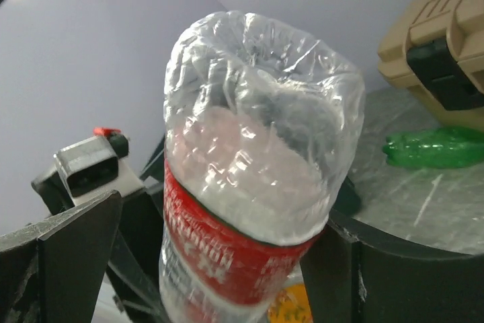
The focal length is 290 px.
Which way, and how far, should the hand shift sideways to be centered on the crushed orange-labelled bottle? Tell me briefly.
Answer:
0.114 meters right, roughly.
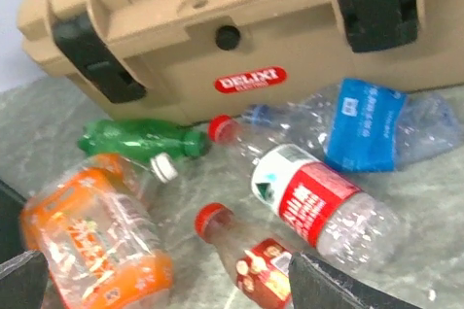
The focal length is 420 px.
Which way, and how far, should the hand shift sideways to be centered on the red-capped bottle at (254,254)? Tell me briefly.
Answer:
0.065 meters right, roughly.
